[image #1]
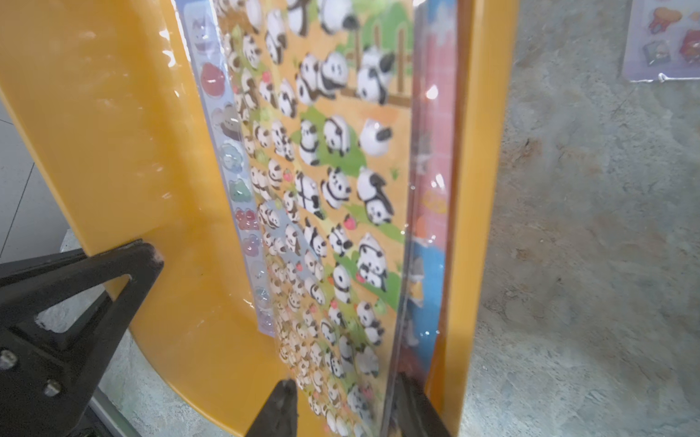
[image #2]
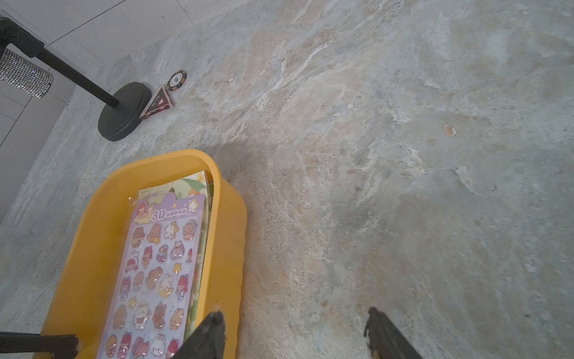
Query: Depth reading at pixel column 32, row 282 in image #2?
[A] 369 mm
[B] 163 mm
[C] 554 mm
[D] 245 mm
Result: A
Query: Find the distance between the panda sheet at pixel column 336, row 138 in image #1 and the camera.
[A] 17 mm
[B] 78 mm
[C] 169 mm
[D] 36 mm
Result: B
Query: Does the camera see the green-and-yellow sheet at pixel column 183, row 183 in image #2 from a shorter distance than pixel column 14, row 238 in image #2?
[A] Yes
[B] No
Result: A
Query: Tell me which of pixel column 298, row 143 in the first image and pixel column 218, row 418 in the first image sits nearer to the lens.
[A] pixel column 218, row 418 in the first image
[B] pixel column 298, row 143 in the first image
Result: B
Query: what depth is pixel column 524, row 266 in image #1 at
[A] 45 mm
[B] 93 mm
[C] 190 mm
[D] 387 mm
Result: C
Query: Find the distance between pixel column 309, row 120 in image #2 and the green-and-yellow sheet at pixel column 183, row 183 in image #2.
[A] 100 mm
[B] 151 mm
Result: B
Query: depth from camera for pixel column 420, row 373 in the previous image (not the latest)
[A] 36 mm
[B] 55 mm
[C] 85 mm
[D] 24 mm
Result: C
